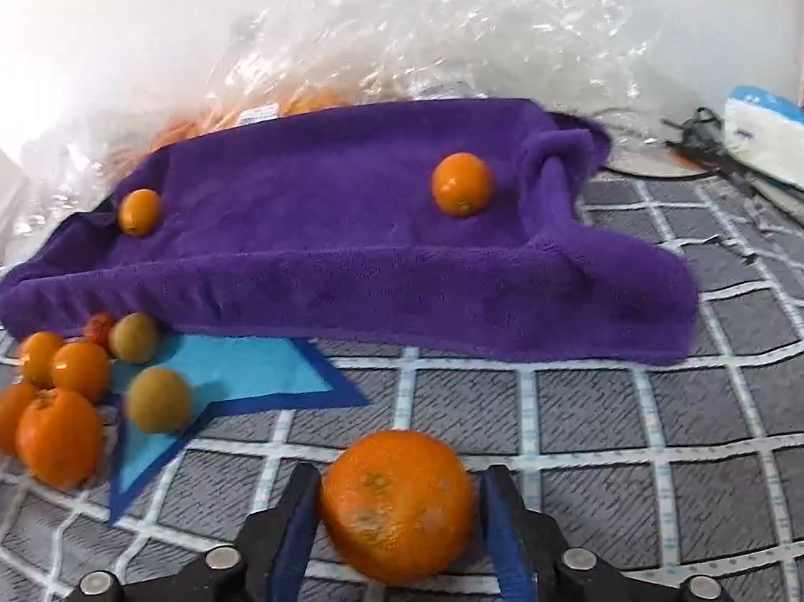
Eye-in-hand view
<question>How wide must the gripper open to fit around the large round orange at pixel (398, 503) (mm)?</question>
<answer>37mm</answer>
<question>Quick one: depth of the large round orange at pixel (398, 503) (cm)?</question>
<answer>9.5cm</answer>
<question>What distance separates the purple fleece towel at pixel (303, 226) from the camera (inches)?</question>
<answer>9.3in</answer>
